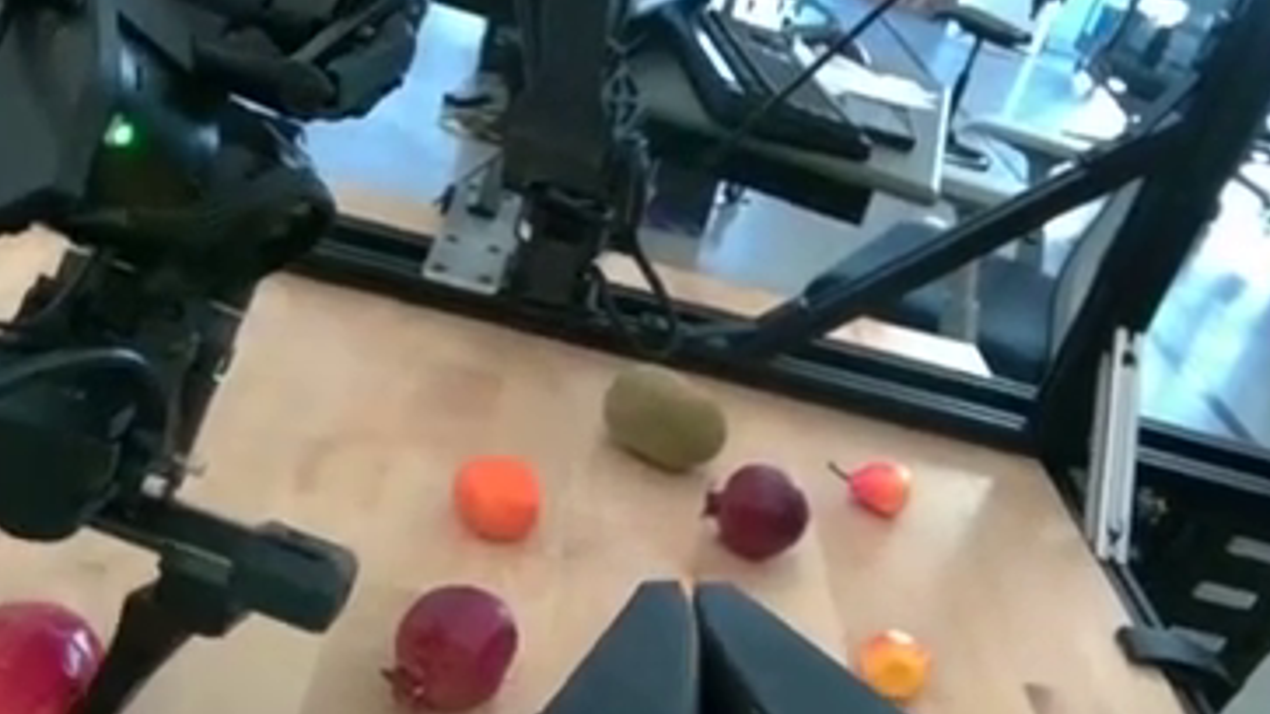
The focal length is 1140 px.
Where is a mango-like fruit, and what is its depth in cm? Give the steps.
Position in the image: (662, 418)
Edges: (609, 389), (719, 450)
Span in pixels = √((719 - 609)² + (450 - 389)²) = 126 px
Real span ≈ 7.1 cm
Distance = focal length · real span / span in pixels = 1140 · 7.1 / 126 = 64.2 cm
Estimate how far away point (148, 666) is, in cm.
34.2
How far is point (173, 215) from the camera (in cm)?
30.6
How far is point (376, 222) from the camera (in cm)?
79.2
